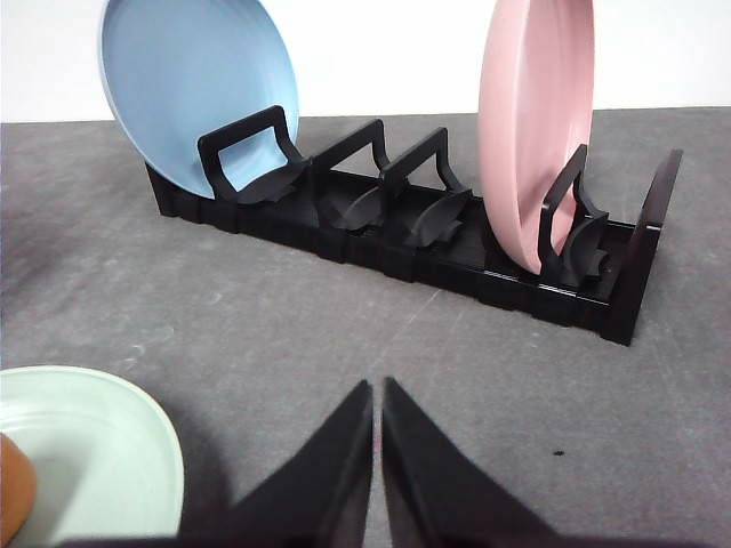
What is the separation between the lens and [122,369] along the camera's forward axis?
308 millimetres

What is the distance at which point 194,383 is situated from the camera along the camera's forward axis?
29.6cm

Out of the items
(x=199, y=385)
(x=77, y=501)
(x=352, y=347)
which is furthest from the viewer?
(x=352, y=347)

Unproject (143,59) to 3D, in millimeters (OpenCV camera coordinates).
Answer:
(-184, -169, 412)

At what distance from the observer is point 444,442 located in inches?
3.68

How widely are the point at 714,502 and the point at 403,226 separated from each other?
0.236 m

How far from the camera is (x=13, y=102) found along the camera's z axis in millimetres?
744

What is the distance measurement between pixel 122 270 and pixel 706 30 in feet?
2.258

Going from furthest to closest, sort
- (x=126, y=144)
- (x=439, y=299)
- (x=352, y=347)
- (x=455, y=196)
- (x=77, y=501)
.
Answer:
1. (x=126, y=144)
2. (x=455, y=196)
3. (x=439, y=299)
4. (x=352, y=347)
5. (x=77, y=501)

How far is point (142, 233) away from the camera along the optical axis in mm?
451

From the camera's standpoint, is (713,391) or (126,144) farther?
(126,144)

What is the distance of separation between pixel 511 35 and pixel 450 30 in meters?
0.448

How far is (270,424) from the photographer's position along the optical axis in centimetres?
26.9

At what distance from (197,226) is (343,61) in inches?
13.36

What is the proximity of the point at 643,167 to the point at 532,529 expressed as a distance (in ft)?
1.746

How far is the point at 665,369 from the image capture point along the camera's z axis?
288 mm

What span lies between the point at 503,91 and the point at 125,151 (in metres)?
0.534

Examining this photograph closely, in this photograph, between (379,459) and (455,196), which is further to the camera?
(455,196)

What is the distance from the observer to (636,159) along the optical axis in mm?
536

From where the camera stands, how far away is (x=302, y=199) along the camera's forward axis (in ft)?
1.575

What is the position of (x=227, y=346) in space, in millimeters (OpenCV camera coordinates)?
(-92, 46, 321)

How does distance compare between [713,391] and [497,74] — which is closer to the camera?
[497,74]

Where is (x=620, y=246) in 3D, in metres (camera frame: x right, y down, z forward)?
(0.183, -0.020, 0.387)
